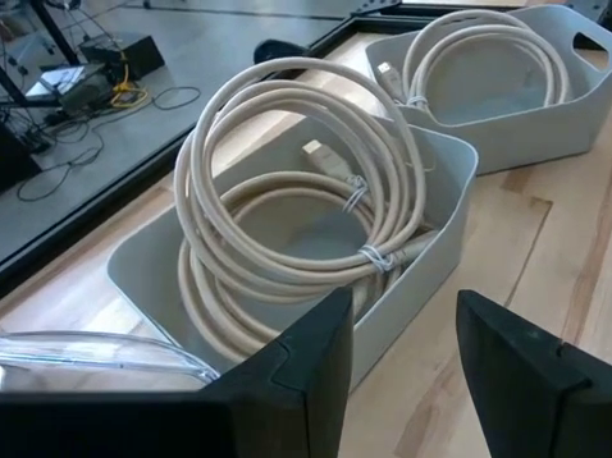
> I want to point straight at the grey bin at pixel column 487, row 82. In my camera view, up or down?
Up.
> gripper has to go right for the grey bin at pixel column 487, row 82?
Yes.
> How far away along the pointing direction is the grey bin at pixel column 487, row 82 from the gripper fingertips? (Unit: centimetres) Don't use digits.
Thirty-six centimetres.
